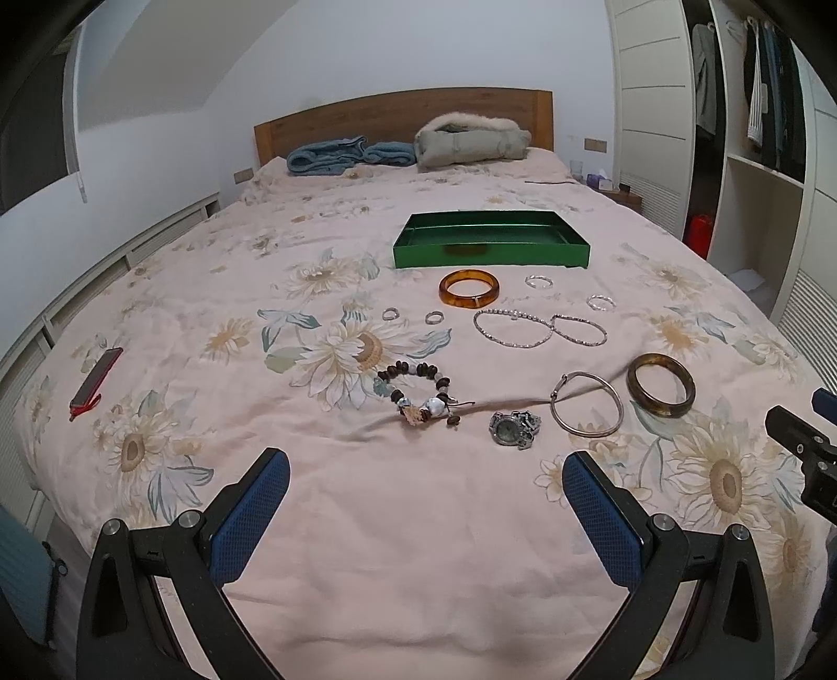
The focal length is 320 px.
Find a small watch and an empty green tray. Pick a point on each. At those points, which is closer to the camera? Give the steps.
Small watch: pixel (513, 428), depth ≈ 24.0 cm
Empty green tray: pixel (492, 258), depth ≈ 45.0 cm
Comparison: 24.0 < 45.0
Closer: small watch
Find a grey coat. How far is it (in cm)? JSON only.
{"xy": [470, 140], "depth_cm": 121.9}
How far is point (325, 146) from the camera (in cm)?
136.6
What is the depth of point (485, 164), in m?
1.271
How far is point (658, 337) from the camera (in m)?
0.299
